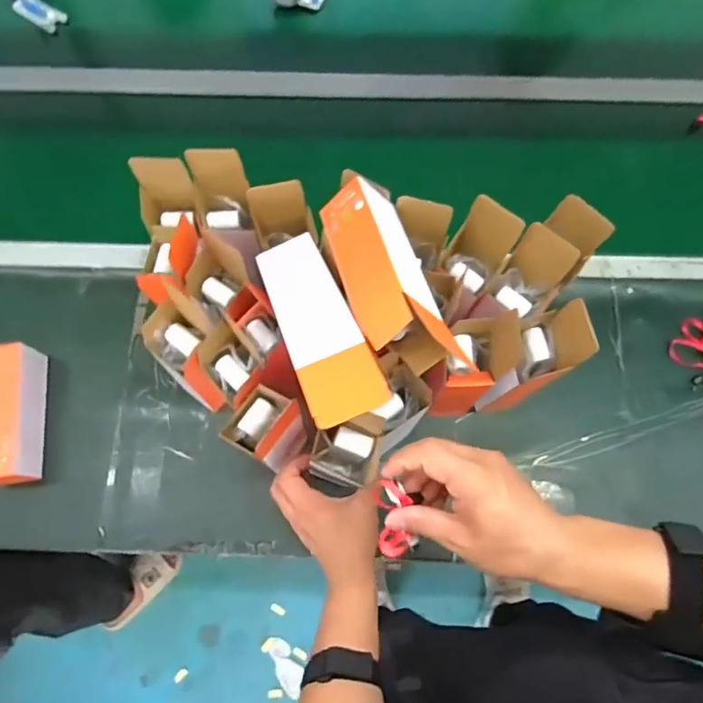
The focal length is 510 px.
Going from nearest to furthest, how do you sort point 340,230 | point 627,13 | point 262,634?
1. point 340,230
2. point 627,13
3. point 262,634

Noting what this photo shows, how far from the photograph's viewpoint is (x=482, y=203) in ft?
1.824

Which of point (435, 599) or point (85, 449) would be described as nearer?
point (85, 449)

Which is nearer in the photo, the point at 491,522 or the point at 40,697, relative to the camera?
the point at 491,522

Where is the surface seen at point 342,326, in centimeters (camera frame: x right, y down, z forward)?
(-0.9, -2.2, 45.1)

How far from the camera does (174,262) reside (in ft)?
1.789

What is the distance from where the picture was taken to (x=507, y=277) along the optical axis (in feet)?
1.879

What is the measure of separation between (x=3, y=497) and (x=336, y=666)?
20.01 inches

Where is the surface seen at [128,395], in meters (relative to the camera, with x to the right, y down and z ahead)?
(-0.319, 0.062, 0.723)

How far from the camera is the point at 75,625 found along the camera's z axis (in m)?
1.005

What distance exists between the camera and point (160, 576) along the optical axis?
1.328 metres

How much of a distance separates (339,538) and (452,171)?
36.53 inches

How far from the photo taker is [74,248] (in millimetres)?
807

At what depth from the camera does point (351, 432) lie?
534 mm

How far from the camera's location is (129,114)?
1071 millimetres

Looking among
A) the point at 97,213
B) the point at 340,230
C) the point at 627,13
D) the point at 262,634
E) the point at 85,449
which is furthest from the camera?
the point at 262,634

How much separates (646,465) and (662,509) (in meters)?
0.057

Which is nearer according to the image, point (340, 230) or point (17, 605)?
point (340, 230)

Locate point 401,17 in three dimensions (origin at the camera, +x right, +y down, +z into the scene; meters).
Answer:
(0.126, -0.843, 1.272)

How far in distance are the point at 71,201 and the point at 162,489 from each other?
60.3 centimetres

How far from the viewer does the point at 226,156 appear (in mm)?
567

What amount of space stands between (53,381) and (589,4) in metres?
1.384

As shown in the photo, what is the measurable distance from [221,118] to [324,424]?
0.991m
